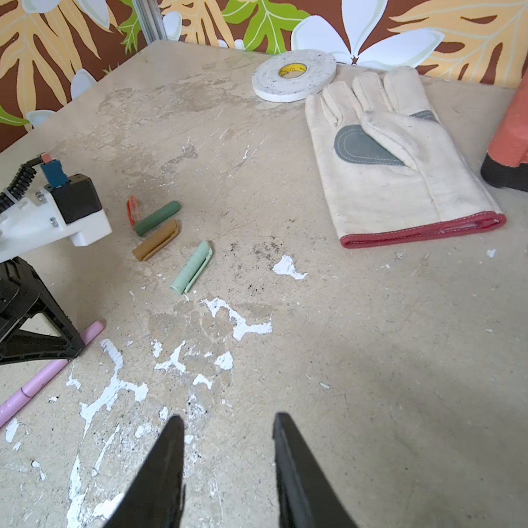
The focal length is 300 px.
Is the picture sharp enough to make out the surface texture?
Yes, the image is fairly clear and evenly lit, so the marks on the surface are easy to see.
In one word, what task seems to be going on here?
Manipulation
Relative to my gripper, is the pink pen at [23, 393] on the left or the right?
left
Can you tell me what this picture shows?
A worn, paint-marked surface holds a work glove, a roll of tape, a pink pen and some small green and brown pieces, with dark gripper fingers at the bottom and another robotic device on the left.
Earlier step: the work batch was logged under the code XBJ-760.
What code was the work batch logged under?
The work batch was logged under XBJ-760.
